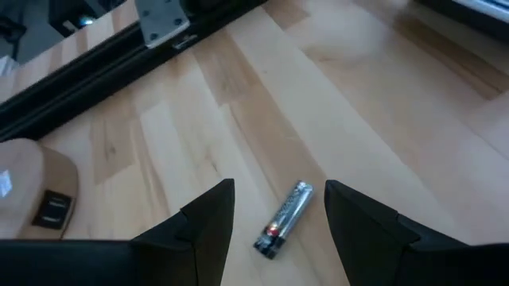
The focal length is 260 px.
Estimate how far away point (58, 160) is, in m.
0.229
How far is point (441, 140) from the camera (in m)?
0.157
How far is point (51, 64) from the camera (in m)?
0.348
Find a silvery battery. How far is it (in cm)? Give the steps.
Position in the image: (285, 218)
Endpoints: (261, 254), (309, 184)
Apparent size = sqrt((309 - 261)**2 + (254 - 184)**2) = 85 px
Real size ~ 5.0 cm
Depth = focal length * real size / apparent size = 260 * 5.0 / 85 = 15.3 cm
